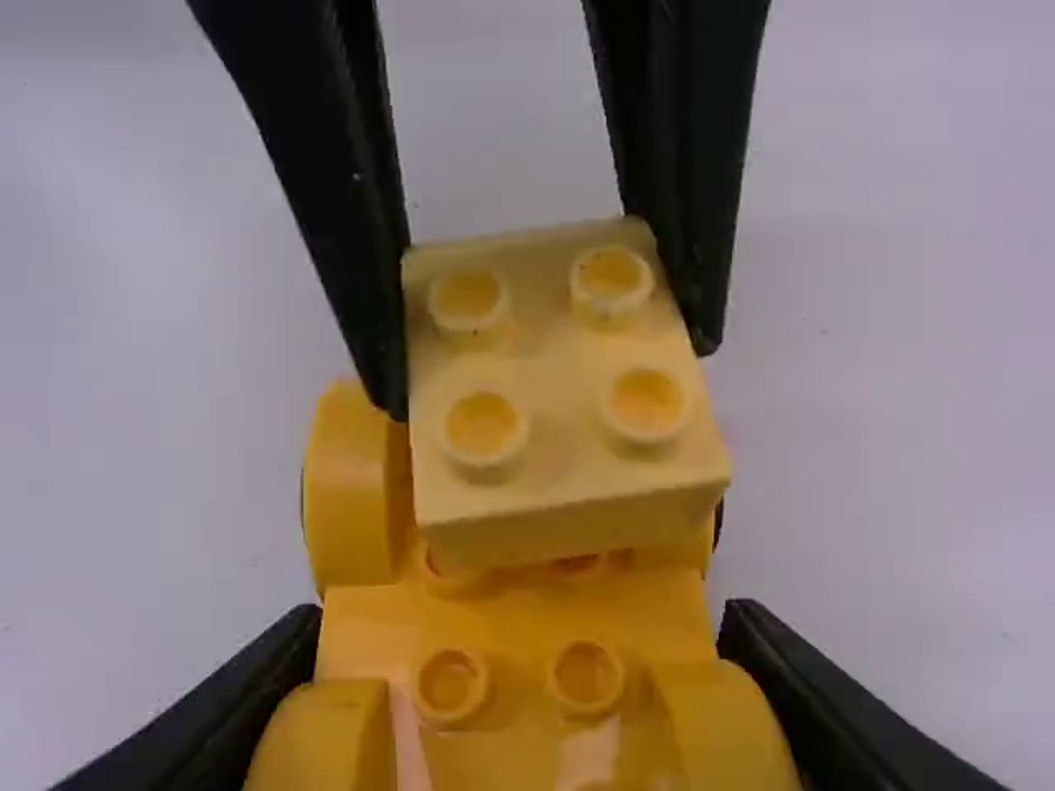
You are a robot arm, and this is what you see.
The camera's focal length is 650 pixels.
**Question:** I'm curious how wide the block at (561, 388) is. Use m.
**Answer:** About 0.032 meters across.

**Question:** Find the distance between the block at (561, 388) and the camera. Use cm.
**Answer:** Approximately 7.0 centimeters.

